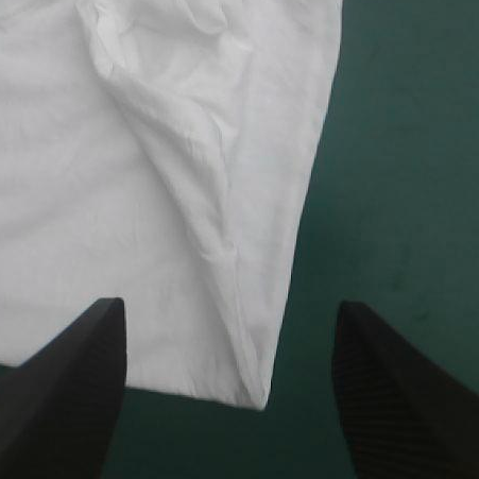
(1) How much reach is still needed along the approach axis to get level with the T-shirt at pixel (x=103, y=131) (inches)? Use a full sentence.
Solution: Along the gripper's pointing direction, the T-shirt at pixel (x=103, y=131) lies ahead of the fingertips by 7.3 inches.
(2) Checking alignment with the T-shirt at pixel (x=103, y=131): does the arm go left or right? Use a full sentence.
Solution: From the hand's current position, the T-shirt at pixel (x=103, y=131) is to the left.
